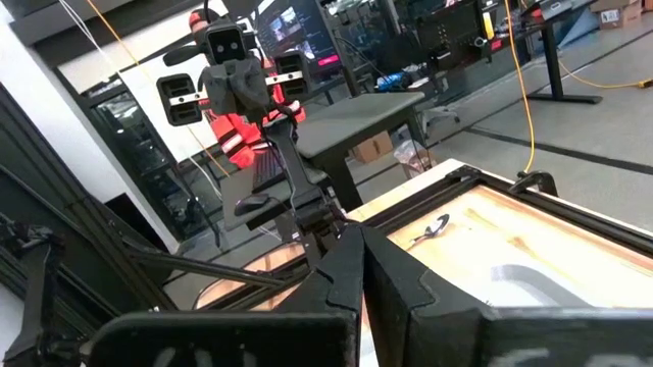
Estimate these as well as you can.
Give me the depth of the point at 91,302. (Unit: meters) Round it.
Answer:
2.49 meters.
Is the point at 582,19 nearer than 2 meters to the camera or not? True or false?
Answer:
False.
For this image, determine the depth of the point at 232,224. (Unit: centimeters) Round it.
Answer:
103 centimeters.
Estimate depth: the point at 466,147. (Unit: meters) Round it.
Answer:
2.94 meters.
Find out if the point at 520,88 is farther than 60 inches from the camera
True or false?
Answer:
True.
